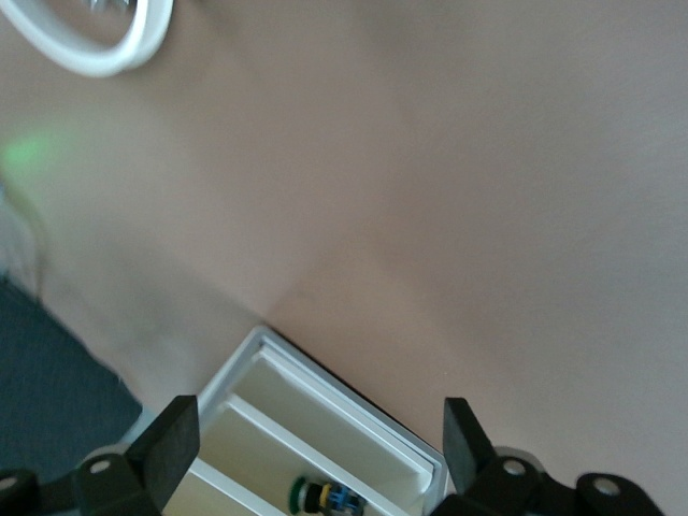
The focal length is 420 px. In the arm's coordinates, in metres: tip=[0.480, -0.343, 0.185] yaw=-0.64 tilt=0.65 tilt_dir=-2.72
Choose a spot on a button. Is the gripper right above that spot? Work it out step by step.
Button: pixel (321, 497)
Spot straight below the gripper: (420, 201)
Error right in the image ≈ -0.059 m
Error up in the image ≈ -0.314 m
Image right, in the arm's axes = (cos(yaw), sin(yaw)) = (cos(-0.64), sin(-0.64)) = (0.802, -0.597)
Image up, in the arm's axes = (-sin(yaw), cos(yaw)) = (0.597, 0.802)
Move = error right × image right + error up × image up = -0.059 × (0.802, -0.597) + (-0.314) × (0.597, 0.802) = (-0.235, -0.217) m
Goal = tip + move = (0.480, -0.343) + (-0.235, -0.217) = (0.245, -0.560) m
Distance to move = √((-0.235)² + (-0.217)²) = 0.320 m
Lined up (within 0.02 m)? 0.320 ≥ 0.02, so no
